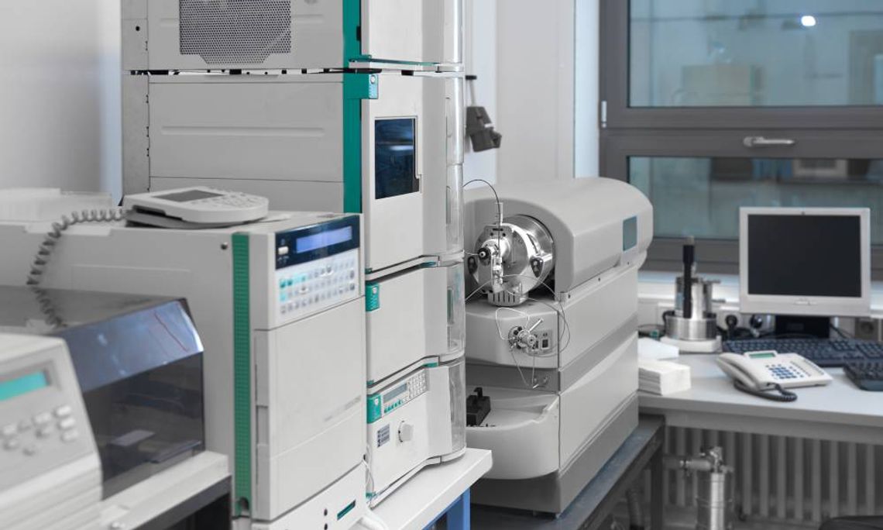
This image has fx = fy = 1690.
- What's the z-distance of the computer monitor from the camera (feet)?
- Roughly 14.4 feet
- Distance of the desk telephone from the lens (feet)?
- Roughly 12.9 feet
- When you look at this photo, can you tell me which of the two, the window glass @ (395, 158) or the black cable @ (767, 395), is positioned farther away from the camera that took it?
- The black cable
